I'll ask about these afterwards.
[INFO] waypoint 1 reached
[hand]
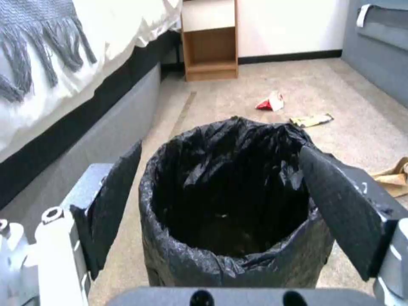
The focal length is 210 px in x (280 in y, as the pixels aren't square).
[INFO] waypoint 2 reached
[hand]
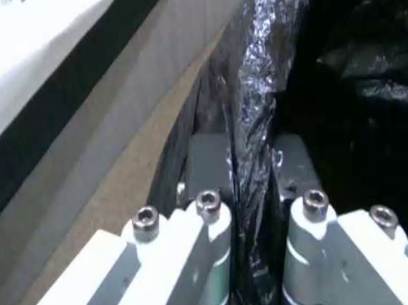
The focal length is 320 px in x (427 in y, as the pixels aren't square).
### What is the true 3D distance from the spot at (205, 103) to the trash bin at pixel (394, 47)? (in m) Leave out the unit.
0.112

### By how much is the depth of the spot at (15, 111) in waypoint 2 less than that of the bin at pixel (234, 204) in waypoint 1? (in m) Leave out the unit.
0.124

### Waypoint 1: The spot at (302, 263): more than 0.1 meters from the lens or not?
Yep

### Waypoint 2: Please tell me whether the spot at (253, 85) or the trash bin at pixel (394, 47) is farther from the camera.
trash bin at pixel (394, 47)

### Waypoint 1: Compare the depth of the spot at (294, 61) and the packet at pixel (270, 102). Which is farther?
spot at (294, 61)

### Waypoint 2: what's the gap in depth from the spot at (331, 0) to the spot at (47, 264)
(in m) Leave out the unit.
0.374

